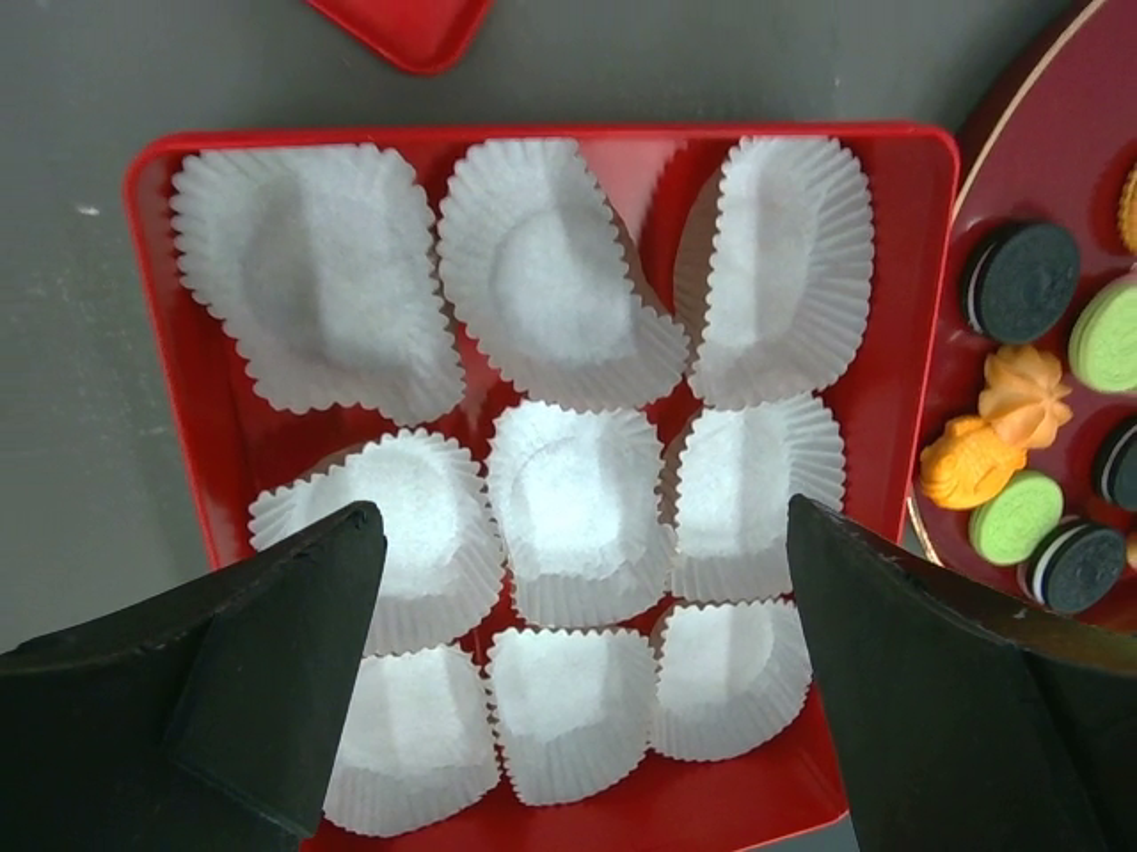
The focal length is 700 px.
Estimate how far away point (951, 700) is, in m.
0.08
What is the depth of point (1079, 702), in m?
0.06
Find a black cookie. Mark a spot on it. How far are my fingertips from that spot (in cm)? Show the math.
Where the fingertips would meet: pixel (582, 516), depth ≈ 14.9 cm
Black cookie: pixel (1020, 276), depth ≈ 25.4 cm
Forward = object depth − fingertip depth = 25.4 − 14.9 = 10.5 cm
Right of the fingertips ≈ 16.3 cm
Down from the fingertips ≈ -7.5 cm
Straight-line distance = √(forward² + right² + down²) = √(10.5² + 16.3² + (-7.5)²) = 20.8 cm
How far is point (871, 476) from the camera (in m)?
0.23
